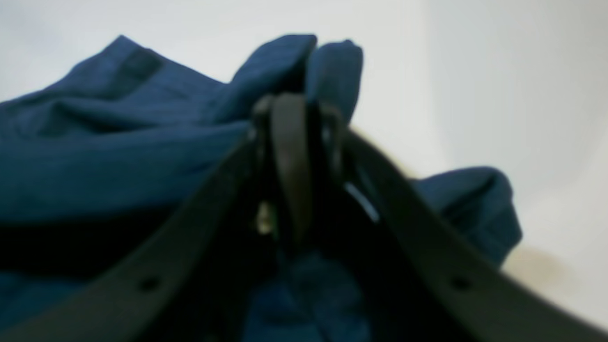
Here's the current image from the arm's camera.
The camera sees pixel (x=87, y=39) at a depth of 236 mm.
Comparing pixel (x=525, y=239) and pixel (x=159, y=40), the more distant object is pixel (x=159, y=40).
The direct distance between pixel (x=572, y=14) and pixel (x=525, y=239) works out to 144 mm.
Of the pair pixel (x=106, y=284) and pixel (x=413, y=5), the one farther out is pixel (x=413, y=5).
The image puts pixel (x=572, y=14) at a depth of 215 mm.
